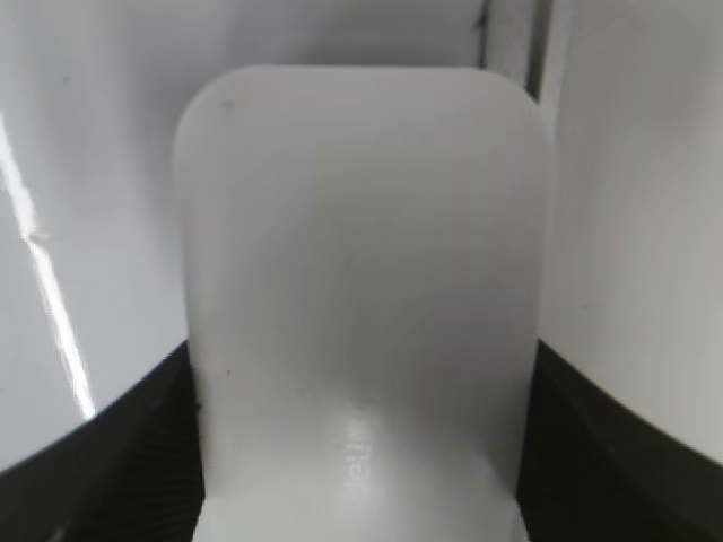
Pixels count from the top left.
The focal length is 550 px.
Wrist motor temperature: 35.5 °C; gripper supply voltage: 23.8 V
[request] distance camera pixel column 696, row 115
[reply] The camera is 14.4 centimetres from pixel column 696, row 115.
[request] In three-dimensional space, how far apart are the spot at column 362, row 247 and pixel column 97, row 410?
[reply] Close to 13.1 centimetres.
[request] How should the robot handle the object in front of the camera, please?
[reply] Keep a gentle, even grip on both sides and move it slowly so it doesn't slip.
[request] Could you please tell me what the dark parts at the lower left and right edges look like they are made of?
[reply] Black plastic or rubber
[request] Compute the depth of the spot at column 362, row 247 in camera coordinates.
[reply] Roughly 9.0 centimetres.
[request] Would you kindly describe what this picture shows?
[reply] A blurry close-up shows a pale grey object with rounded corners between two dark gripper fingers, with pale, smooth surfaces behind it.
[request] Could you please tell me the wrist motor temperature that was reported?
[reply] 35.5 °C
